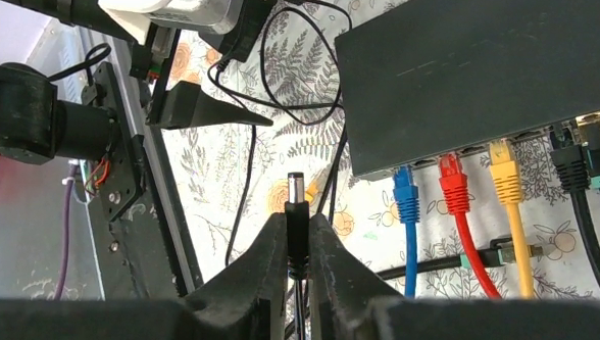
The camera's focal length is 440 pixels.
**Question:** Depth of point (272, 241) from the viewer in meters?
**Answer:** 0.11 meters

**Question:** Tell me the distance from the viewpoint to point (359, 257). Report lengths in meters.
**Answer:** 0.30 meters

**Question:** Please give distance of point (322, 16) from point (337, 211). Report lengths in meters.
**Answer:** 0.15 meters

**Question:** Please compare point (592, 30) and point (337, 211) and say which is nearer to the camera.
**Answer:** point (592, 30)

**Question:** Can you see whether point (322, 16) or point (444, 87) is farther from the camera?
**Answer:** point (322, 16)

**Question:** Straight-line distance, point (592, 30) to point (444, 87) in meters?
**Answer:** 0.07 meters

**Question:** Estimate how far from the lens point (481, 46) is. Report lengths in meters.
**Answer:** 0.24 meters

**Question:** How far apart are point (272, 241) and point (481, 46) in real space, point to point in meters?
**Answer:** 0.19 meters

